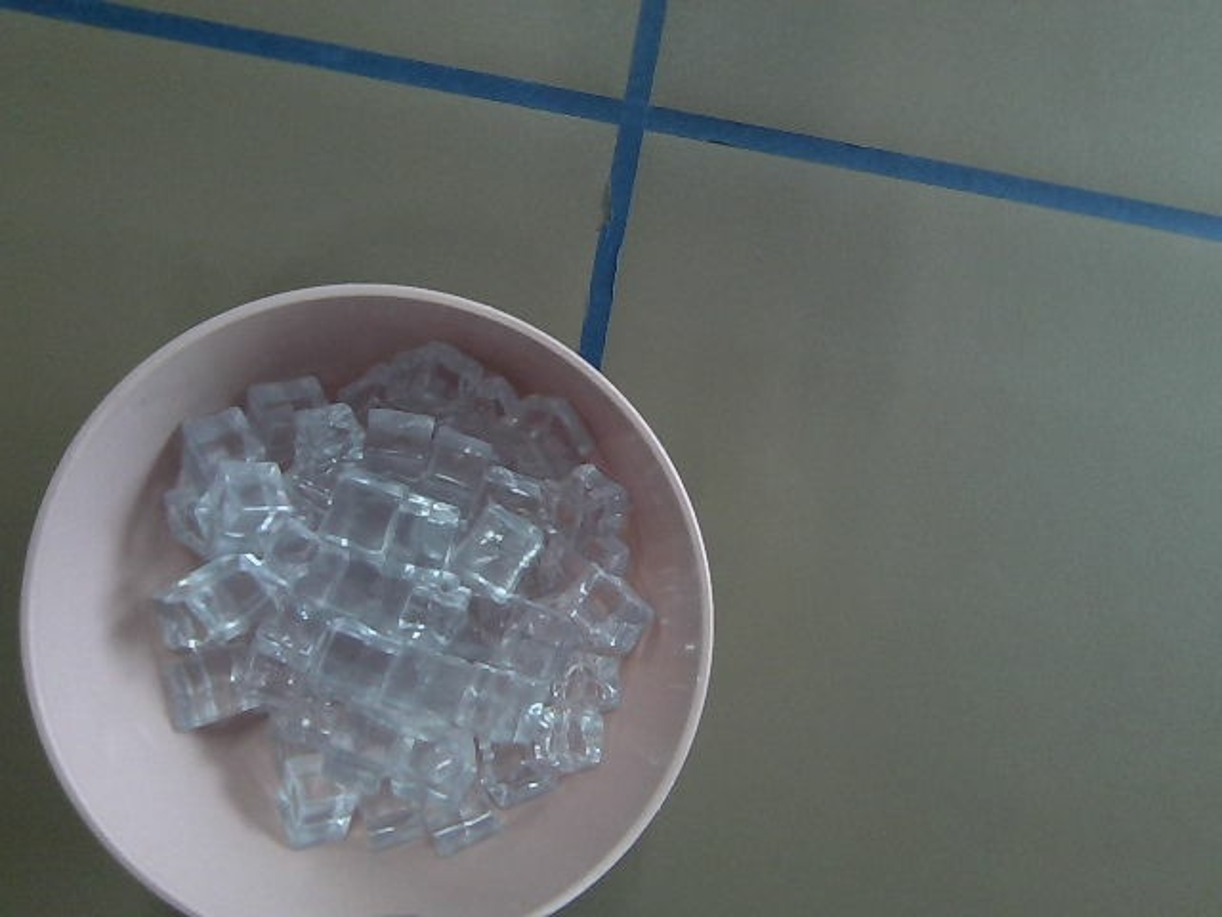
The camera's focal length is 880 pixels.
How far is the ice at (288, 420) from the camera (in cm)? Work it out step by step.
Physical size ≈ 2.6 cm
Edges: (282, 380), (293, 453)
Apparent size = √((293 - 282)² + (453 - 380)²) = 74 px
Depth = focal length × physical size / apparent size = 880 × 2.6 / 74 = 30.9 cm
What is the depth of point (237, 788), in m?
0.306
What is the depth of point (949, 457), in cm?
36.3
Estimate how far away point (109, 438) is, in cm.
26.2
